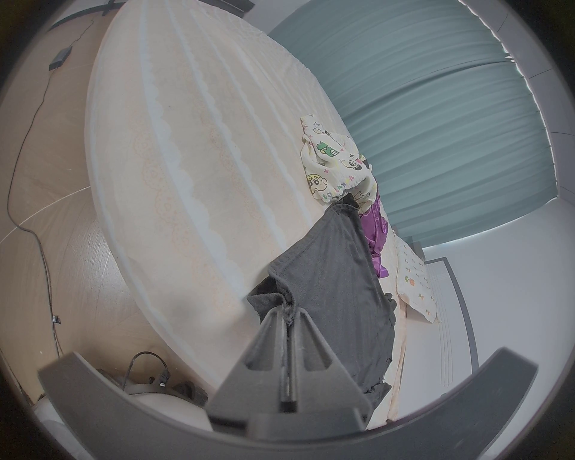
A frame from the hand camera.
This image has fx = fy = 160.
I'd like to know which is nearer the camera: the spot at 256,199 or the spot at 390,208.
spot at 256,199

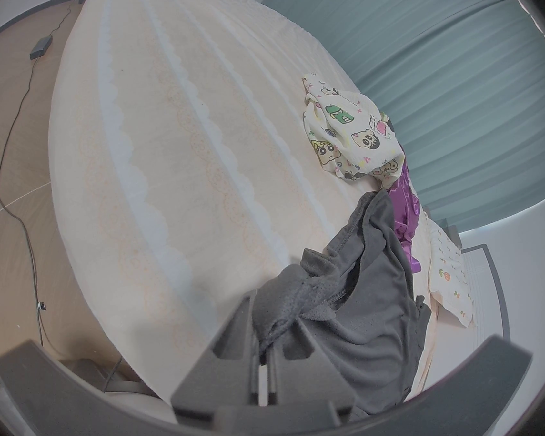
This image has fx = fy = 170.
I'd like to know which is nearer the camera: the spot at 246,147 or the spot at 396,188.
spot at 246,147

